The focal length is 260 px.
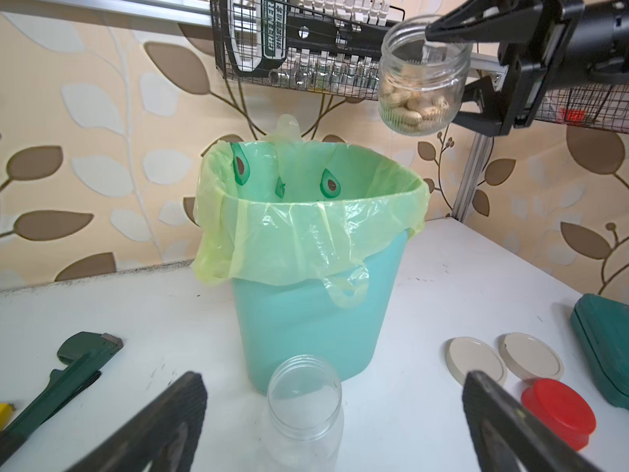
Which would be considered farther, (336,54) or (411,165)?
(411,165)

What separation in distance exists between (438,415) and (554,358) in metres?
0.219

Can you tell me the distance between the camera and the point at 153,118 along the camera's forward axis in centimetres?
48.1

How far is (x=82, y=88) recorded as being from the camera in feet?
1.435

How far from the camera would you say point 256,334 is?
0.275m

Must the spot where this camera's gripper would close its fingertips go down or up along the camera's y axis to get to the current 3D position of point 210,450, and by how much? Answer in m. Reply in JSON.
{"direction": "down", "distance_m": 0.166}

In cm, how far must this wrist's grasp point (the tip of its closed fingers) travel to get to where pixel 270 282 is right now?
12.0

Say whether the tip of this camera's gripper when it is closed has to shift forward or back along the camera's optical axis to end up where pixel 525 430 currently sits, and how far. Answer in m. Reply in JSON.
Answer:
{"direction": "back", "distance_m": 0.033}

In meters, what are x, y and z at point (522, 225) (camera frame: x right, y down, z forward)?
(0.585, -0.027, 0.690)

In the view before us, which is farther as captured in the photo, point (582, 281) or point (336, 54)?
point (582, 281)

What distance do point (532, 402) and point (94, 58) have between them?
30.41 inches

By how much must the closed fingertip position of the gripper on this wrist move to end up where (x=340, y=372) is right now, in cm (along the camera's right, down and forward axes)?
(2.7, 11.4, 24.3)

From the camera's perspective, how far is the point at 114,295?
0.488 meters

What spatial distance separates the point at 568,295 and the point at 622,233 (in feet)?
0.548

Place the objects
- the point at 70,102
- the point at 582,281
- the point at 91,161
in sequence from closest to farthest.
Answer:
the point at 70,102, the point at 91,161, the point at 582,281

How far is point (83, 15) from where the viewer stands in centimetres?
40.5

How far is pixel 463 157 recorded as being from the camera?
774 millimetres

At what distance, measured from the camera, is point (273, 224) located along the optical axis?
195 millimetres

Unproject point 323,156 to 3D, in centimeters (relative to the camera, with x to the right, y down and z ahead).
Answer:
(1.6, -11.2, 39.5)

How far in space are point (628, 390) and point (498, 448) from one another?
0.441 m

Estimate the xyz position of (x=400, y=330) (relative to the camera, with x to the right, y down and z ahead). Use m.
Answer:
(0.146, 0.150, 0.434)

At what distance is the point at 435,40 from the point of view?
0.229m

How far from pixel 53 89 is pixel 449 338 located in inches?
28.31

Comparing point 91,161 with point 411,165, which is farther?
point 411,165

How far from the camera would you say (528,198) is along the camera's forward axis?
66.8cm

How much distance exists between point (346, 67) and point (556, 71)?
277 mm

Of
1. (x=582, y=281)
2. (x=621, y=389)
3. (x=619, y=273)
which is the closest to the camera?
(x=621, y=389)
